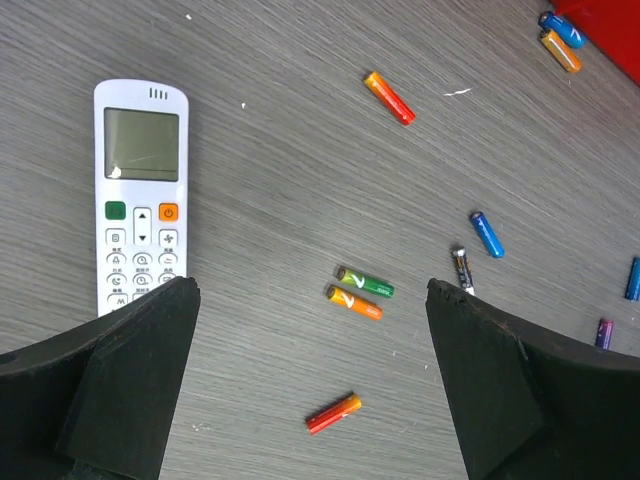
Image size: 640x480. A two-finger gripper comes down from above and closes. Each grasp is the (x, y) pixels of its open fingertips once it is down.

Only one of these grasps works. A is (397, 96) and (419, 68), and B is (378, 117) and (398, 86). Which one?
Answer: B

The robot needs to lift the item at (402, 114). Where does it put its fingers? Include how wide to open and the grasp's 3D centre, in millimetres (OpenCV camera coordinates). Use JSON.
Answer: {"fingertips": [[373, 117], [400, 82]], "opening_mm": 31, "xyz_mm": [44, -96, 264]}

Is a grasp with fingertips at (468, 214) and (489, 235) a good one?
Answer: No

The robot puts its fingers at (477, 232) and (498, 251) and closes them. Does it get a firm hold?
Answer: No

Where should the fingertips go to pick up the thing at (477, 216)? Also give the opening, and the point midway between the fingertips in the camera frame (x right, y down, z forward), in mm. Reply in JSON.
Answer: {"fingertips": [[470, 247], [496, 222]], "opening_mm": 31, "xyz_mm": [129, -6, 310]}

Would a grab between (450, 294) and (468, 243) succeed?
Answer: No

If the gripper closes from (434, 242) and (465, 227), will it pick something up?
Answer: No

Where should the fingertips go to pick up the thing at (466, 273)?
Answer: [[443, 275], [473, 259]]

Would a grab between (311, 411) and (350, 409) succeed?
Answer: No

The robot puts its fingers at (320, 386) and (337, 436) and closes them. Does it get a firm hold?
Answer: Yes

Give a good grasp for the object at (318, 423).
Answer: [[324, 393], [338, 426]]

